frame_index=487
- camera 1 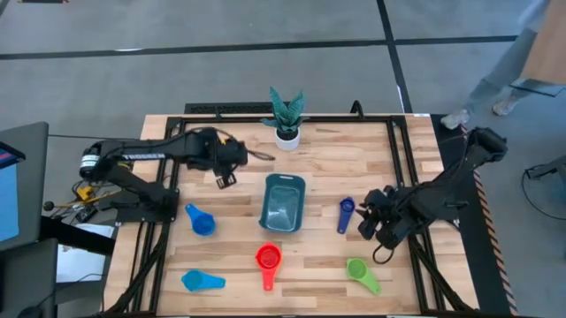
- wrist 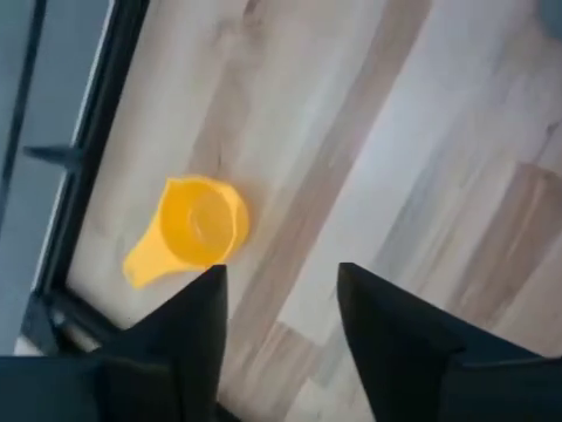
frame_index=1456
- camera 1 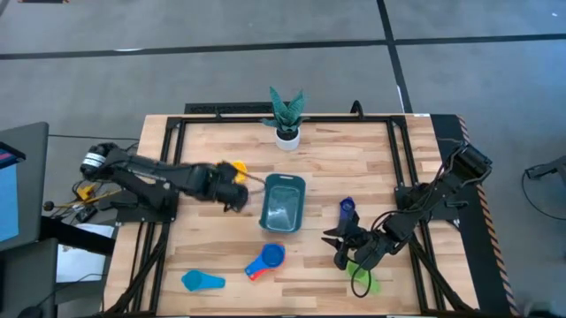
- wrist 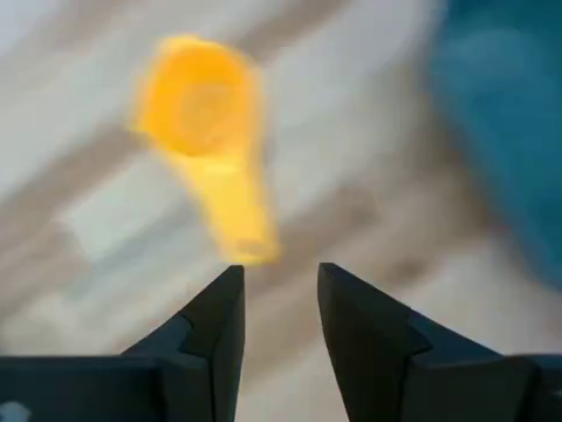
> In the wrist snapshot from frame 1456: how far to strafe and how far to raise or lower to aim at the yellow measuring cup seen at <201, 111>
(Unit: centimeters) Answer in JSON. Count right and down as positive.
{"right_cm": -4.1, "down_cm": -3.3}
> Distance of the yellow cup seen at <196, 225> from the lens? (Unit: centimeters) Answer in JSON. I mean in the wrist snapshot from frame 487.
{"value_cm": 31.7}
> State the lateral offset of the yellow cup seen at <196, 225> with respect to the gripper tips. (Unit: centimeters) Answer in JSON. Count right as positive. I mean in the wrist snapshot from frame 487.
{"right_cm": -5.2}
